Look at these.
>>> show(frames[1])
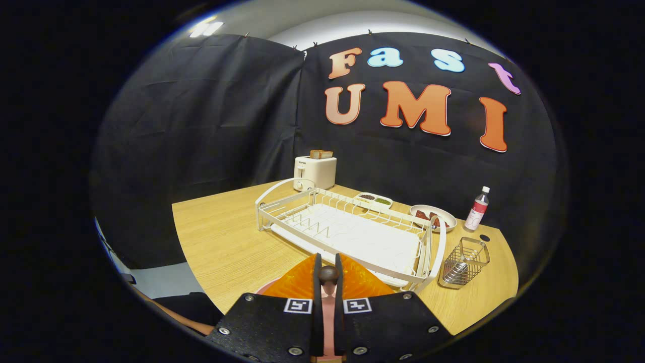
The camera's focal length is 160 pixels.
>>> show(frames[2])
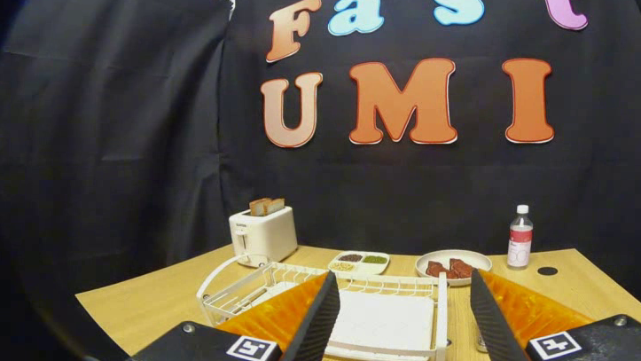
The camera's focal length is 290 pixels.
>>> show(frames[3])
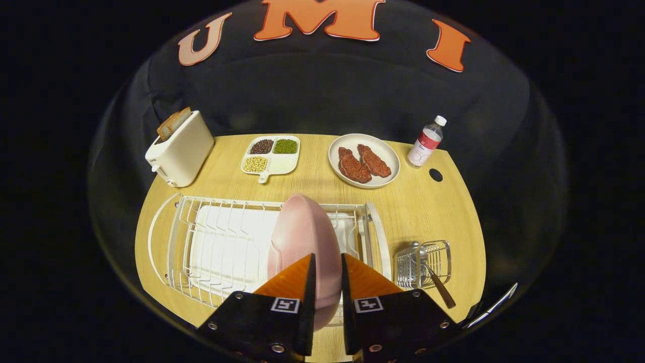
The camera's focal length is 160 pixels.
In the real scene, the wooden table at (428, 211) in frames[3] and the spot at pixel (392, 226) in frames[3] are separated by 118 millimeters, point to point.
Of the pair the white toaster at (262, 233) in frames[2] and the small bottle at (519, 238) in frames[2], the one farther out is the white toaster.
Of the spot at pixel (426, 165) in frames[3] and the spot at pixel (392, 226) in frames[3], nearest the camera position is the spot at pixel (392, 226) in frames[3].
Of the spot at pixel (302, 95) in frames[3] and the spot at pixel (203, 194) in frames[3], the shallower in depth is the spot at pixel (203, 194) in frames[3].
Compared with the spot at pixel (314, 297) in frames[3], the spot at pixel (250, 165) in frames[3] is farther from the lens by 310 millimeters.
